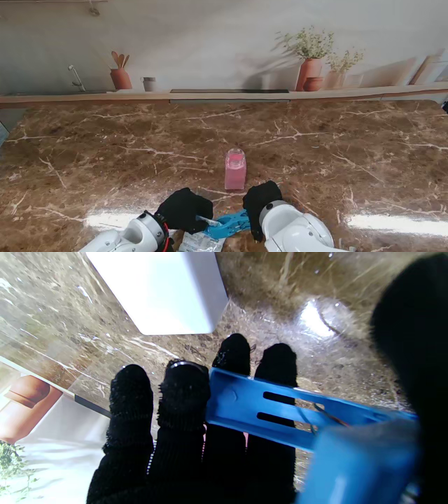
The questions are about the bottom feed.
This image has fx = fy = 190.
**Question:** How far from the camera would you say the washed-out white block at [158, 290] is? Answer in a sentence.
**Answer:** That's 98 millimeters.

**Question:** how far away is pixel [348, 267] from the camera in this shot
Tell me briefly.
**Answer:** 89 millimeters from the camera.

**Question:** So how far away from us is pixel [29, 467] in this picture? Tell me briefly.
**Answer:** Around 450 millimeters.

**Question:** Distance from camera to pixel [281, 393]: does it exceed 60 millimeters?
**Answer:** Yes.

